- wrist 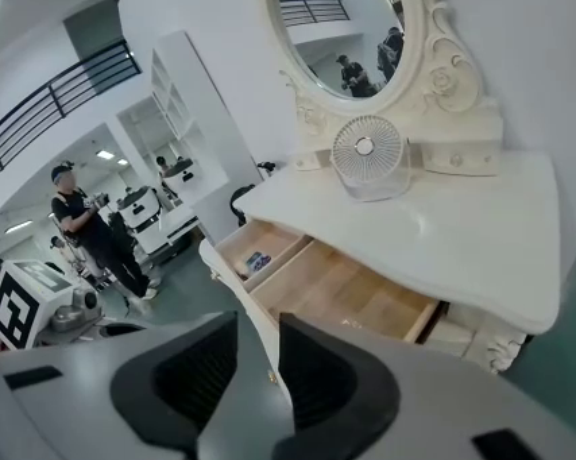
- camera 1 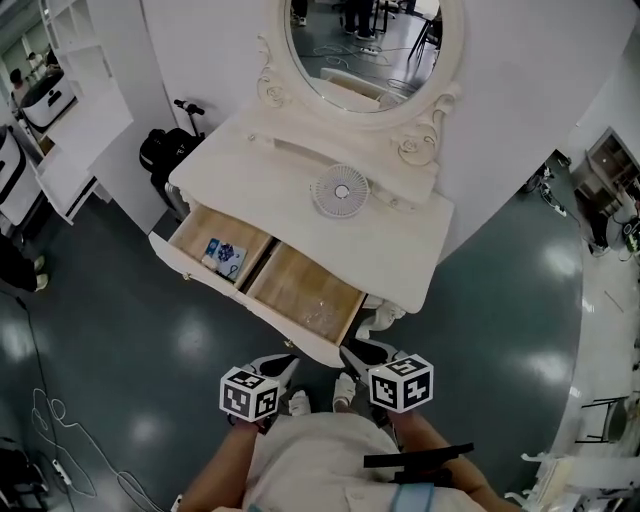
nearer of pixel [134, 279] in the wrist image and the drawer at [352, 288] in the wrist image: drawer at [352, 288] in the wrist image
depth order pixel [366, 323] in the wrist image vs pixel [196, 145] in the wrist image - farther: pixel [196, 145] in the wrist image
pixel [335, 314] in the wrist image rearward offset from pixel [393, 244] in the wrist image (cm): 8.4
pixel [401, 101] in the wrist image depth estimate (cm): 46.9
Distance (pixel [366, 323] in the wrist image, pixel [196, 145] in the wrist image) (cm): 181.5
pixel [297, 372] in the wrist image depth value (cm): 9.1
